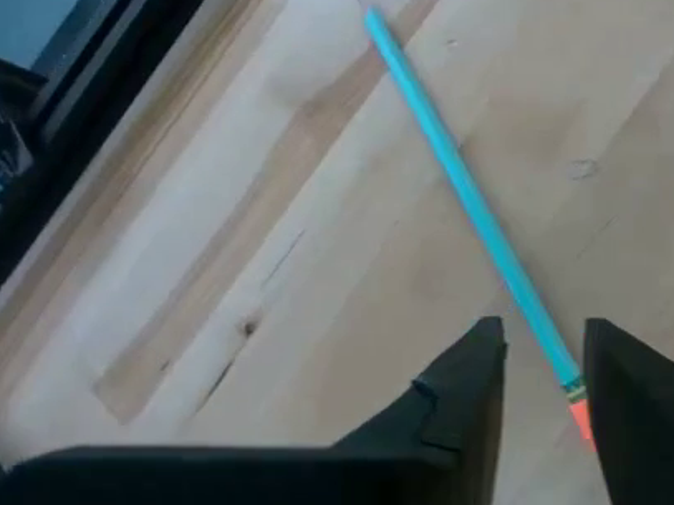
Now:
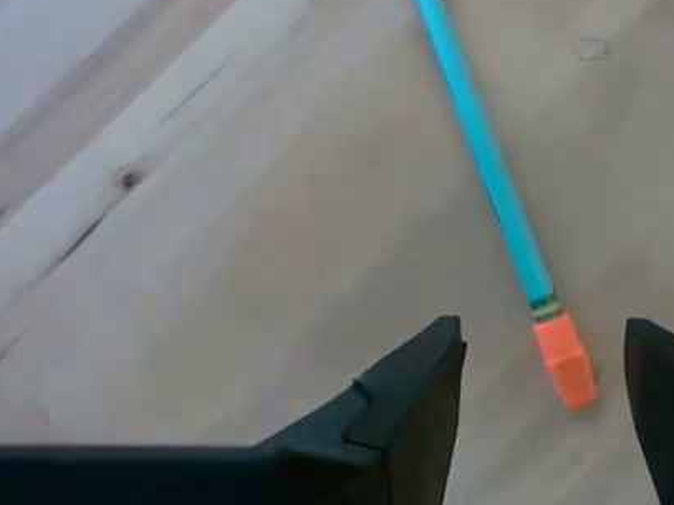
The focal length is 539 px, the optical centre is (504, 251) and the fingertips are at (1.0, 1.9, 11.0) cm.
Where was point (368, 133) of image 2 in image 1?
[416, 267]
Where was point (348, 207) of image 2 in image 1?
[408, 328]
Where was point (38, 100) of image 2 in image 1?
[179, 283]
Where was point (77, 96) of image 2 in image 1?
[206, 273]
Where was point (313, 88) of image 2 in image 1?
[370, 240]
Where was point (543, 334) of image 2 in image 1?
[578, 413]
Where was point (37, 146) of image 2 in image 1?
[184, 313]
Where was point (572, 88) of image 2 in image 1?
[571, 203]
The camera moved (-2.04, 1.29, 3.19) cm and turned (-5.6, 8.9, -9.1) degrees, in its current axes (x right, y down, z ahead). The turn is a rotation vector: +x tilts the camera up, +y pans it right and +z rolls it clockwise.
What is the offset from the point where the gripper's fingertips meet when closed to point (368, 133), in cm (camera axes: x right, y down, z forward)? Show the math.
Match in image 1: (416, 267)
Lens distortion: small
With the camera's turn undone = (416, 267) rotated by (5.6, -8.9, 9.1) degrees = (330, 192)
Shift in y = 192 - 133 = 59 px
Pixels from centre = 192 - 251 = -59 px
Depth = (focal length * move down - pixels from centre * move ahead) / shift = (539 * 1.29 - (-59) * 3.19) / 59 = (695.31 - (-188.21)) / 59 = 883.52 / 59 = 15.0 cm
Right of the camera = (x - centre x) * depth / focal length = (368 - 504) * 15.0 / 539 = -3.8 cm
Down from the camera = (y - centre y) * depth / focal length = (133 - 251) * 15.0 / 539 = -3.3 cm
From the fingertips = (right, down, depth) - fingertips = (-3.8, -3.3, 15.0) - (1.0, 1.9, 11.0) = (-4.8, -5.2, 4.0) cm
Would the fingertips close on that exact spot? no
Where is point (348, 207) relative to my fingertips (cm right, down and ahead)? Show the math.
Match in image 1: (408, 328)
Lens distortion: small
With the camera's turn undone = (408, 328) rotated by (5.6, -8.9, 9.1) degrees = (313, 254)
Shift in y = 254 - 207 = 47 px
Pixels from centre = 254 - 251 = 3 px
Depth = (focal length * move down - pixels from centre * move ahead) / shift = (539 * 1.29 - 3 * 3.19) / 47 = (695.31 - 9.57) / 47 = 685.74 / 47 = 14.6 cm
Right of the camera = (x - centre x) * depth / focal length = (348 - 504) * 14.6 / 539 = -4.2 cm
Down from the camera = (y - centre y) * depth / focal length = (207 - 251) * 14.6 / 539 = -1.2 cm
From the fingertips = (right, down, depth) - fingertips = (-4.2, -1.2, 14.6) - (1.0, 1.9, 11.0) = (-5.2, -3.1, 3.6) cm
Would the fingertips close on that exact spot? no
